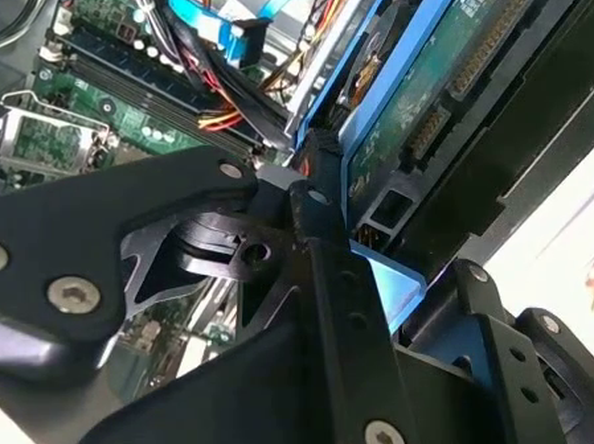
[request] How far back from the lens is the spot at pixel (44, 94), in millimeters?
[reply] 367 mm
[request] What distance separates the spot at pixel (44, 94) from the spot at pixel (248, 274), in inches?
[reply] 12.6 in
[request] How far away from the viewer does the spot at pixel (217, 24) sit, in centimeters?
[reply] 17.5 cm
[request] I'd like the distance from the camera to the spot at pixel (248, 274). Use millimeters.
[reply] 108 mm
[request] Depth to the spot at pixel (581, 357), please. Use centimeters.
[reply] 10.6 cm
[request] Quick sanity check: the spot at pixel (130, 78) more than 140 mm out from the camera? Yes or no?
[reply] yes
